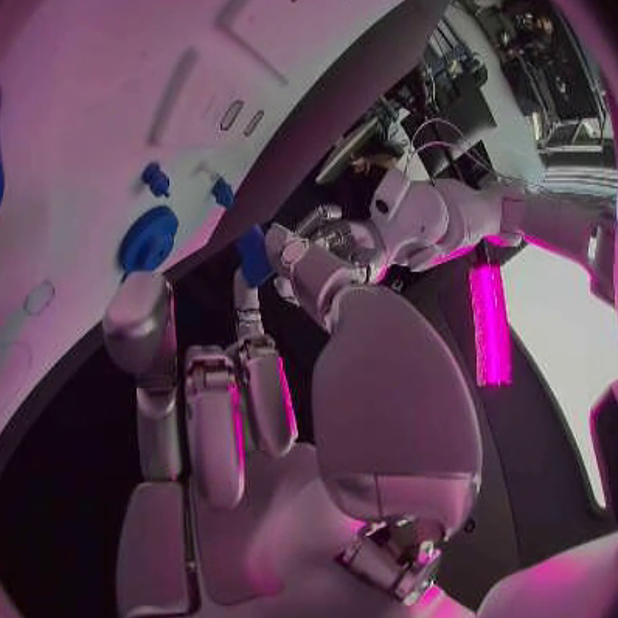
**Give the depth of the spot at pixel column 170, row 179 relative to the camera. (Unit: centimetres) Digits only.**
13.1

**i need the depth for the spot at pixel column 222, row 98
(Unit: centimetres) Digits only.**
10.7

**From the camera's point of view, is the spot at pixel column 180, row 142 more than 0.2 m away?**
No

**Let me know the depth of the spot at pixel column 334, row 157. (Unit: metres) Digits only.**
1.260

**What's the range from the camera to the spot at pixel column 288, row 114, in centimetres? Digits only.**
20.5

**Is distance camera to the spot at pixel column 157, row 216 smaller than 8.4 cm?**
No

